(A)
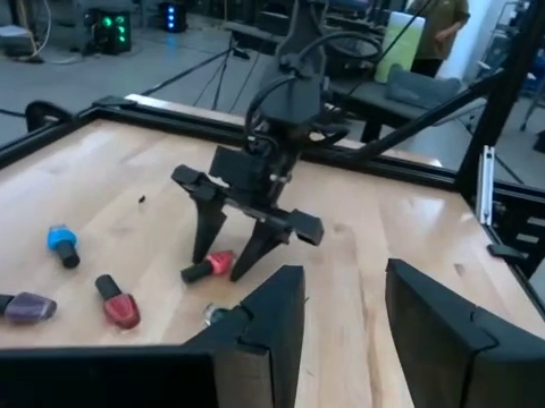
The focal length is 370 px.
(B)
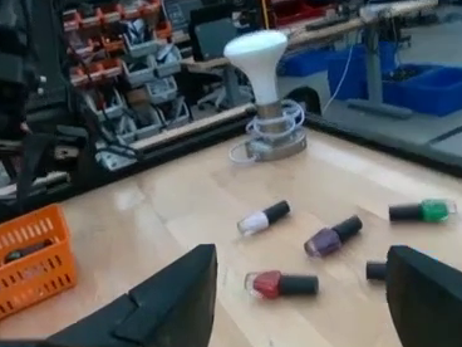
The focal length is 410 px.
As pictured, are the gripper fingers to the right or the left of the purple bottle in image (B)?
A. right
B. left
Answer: B
